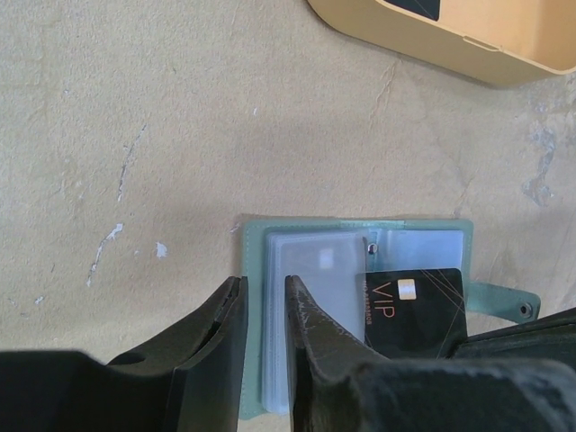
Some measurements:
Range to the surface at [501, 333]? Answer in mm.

191

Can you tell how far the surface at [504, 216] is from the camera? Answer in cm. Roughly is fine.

27

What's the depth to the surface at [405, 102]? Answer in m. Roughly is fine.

0.23

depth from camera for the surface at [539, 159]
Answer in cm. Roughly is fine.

29

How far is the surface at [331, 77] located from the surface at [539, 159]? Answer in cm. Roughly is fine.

18

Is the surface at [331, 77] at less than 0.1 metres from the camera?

no

